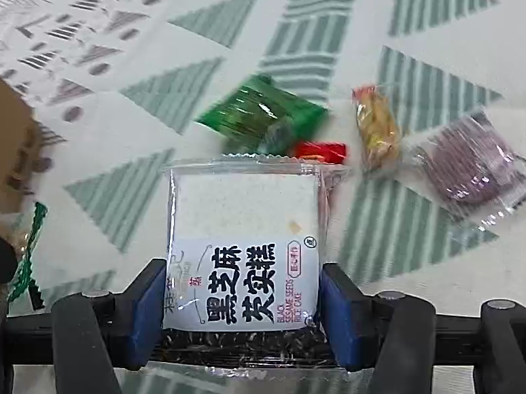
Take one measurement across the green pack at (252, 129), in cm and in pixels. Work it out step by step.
Real span: about 5.6 cm
Edges: (222, 152), (298, 95)
Span in the image = sqrt((298 - 222)^2 + (152 - 95)^2) = 95 px
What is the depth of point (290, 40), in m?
0.336
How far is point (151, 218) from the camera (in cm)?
27.8
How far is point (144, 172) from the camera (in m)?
0.302
